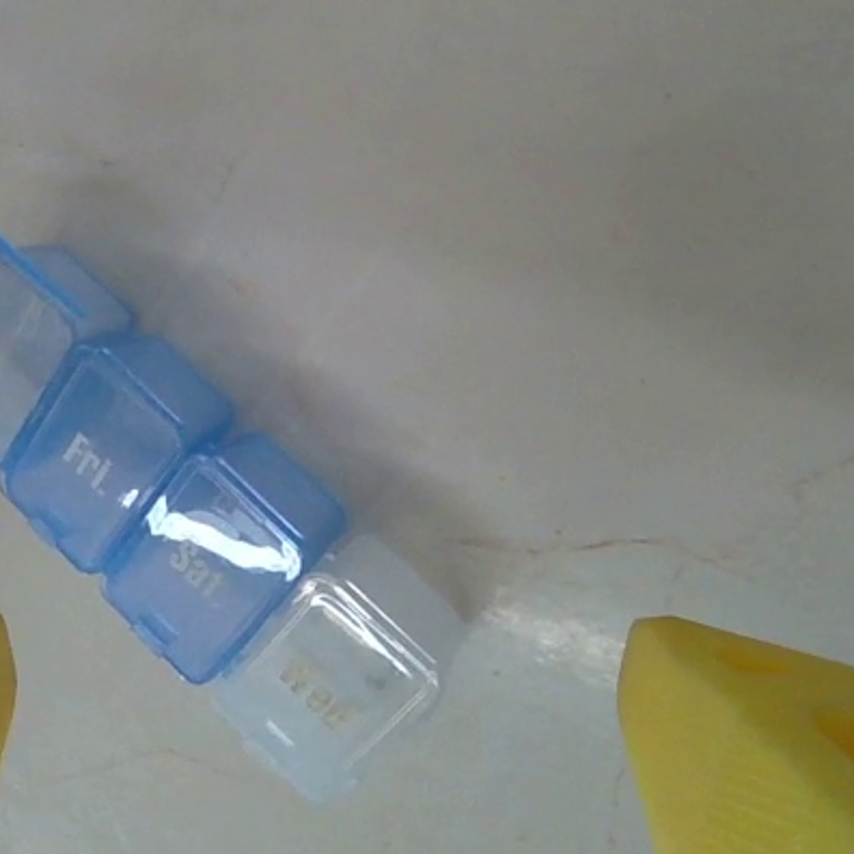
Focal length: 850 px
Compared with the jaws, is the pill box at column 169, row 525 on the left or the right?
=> left
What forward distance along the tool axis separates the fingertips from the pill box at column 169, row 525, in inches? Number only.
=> 2.0
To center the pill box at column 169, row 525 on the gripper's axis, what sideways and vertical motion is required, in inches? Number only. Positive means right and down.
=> -1.0, 0.9
